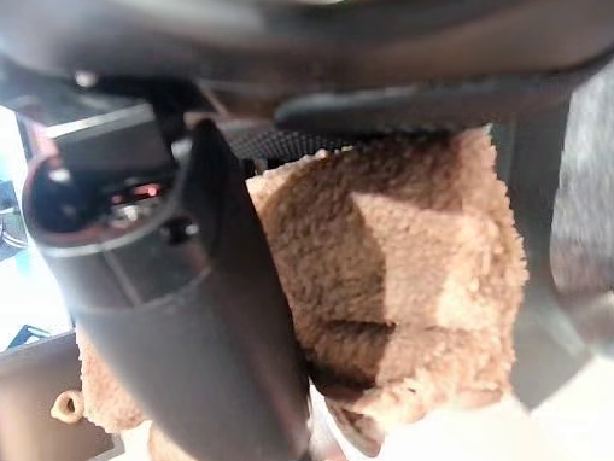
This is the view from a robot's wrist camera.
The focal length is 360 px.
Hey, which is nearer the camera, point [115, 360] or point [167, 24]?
point [167, 24]
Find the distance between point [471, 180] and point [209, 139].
0.047 metres
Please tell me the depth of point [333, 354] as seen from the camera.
0.083 metres
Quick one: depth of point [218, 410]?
0.076 metres
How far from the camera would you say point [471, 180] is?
0.067 metres
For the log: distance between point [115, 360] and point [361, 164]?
0.060 metres
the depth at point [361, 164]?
0.073 metres
